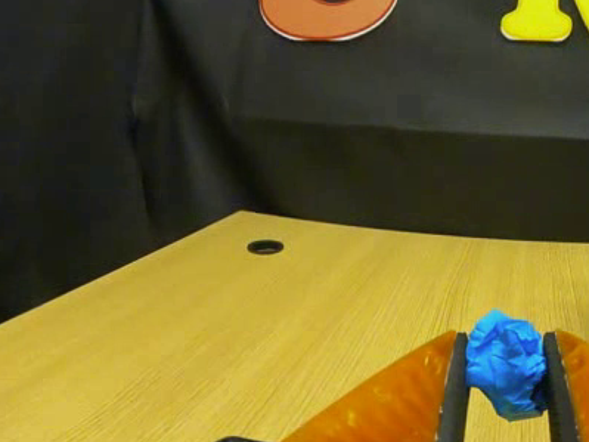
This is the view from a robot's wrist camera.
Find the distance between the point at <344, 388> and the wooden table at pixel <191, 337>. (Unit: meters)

around 0.168 m

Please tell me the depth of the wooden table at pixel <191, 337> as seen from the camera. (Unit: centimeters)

around 45.6 cm

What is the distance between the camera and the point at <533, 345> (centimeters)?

around 12.7 cm

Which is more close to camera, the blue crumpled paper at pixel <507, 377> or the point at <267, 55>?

the blue crumpled paper at pixel <507, 377>

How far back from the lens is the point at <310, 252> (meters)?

around 0.647 m

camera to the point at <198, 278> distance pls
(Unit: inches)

around 22.9 in

